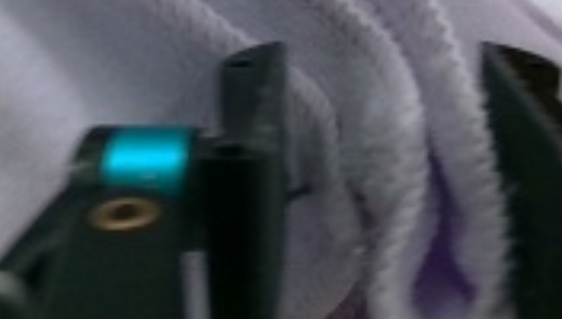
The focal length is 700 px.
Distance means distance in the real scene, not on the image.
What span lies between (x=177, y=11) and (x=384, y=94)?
1.71 inches

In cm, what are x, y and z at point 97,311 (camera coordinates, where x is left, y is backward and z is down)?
(1.4, -5.6, 1.2)

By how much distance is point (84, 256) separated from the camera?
0.207ft

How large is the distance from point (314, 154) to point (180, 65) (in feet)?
0.114

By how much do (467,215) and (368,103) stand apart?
0.109 feet

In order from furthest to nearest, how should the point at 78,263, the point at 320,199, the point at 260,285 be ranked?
the point at 320,199 > the point at 260,285 > the point at 78,263

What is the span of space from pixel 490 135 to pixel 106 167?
0.188 feet

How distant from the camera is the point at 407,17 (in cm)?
12.9

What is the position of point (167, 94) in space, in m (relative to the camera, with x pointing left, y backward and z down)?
(0.023, -0.144, -0.014)

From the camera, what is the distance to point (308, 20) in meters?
0.136

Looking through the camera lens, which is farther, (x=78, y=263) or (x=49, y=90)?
(x=49, y=90)

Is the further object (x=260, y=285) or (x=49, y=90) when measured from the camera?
(x=49, y=90)

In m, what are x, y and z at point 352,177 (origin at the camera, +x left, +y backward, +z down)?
(-0.013, -0.125, 0.003)

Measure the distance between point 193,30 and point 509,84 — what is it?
64mm

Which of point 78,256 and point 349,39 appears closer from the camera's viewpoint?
point 78,256

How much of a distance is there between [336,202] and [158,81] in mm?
47

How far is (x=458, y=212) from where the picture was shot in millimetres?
103

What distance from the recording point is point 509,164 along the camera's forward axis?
95 mm

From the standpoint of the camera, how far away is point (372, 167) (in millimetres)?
120

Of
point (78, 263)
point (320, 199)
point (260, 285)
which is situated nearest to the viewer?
point (78, 263)

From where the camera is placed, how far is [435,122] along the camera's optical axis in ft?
0.372

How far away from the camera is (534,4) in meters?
0.244

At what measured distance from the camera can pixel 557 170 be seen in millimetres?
80
